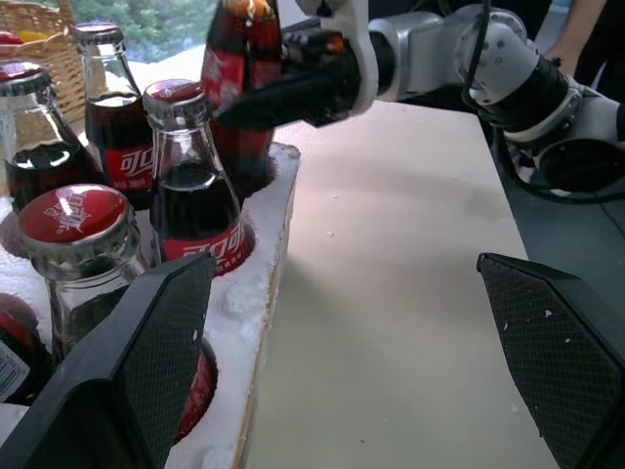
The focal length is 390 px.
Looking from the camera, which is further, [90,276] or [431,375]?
[431,375]

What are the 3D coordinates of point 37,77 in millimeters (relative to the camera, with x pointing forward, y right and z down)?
(160, -115, -67)

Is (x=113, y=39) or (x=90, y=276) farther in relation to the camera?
(x=113, y=39)

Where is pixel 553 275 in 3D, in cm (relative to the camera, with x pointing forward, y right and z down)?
(7.7, 4.8, 0.8)

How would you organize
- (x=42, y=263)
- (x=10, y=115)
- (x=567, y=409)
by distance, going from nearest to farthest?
(x=567, y=409), (x=42, y=263), (x=10, y=115)

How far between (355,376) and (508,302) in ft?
0.59

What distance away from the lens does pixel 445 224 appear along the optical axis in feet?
1.23

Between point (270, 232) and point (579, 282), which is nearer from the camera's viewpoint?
point (579, 282)

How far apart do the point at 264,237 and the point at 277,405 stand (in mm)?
105

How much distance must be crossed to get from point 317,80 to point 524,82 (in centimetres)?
16.8

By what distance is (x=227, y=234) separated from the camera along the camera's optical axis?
7.33 inches

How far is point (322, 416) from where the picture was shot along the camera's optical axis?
22.8cm

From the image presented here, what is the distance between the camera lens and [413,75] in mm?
277

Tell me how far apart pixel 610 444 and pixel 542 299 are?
0.99 inches

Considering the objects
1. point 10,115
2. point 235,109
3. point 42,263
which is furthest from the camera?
point 235,109

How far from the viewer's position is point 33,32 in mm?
485

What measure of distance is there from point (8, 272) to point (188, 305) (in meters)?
0.13

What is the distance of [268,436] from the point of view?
0.710 feet

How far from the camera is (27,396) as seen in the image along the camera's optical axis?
14.6 cm

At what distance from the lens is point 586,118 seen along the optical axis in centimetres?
29.7

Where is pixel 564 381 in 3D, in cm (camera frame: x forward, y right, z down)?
(6.8, 4.5, 2.6)

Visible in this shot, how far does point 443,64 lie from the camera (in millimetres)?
278

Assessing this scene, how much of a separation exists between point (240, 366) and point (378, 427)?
0.12m
